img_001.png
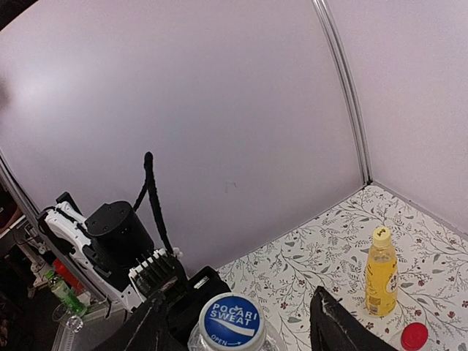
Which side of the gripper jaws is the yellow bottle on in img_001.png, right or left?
Right
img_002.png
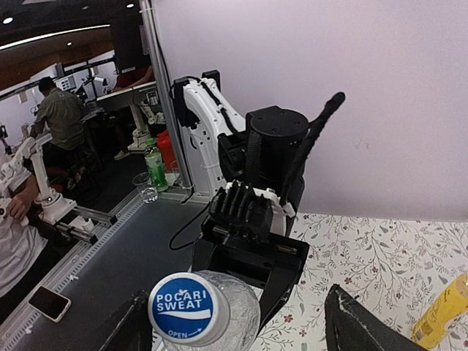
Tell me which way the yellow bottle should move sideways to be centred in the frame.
Left
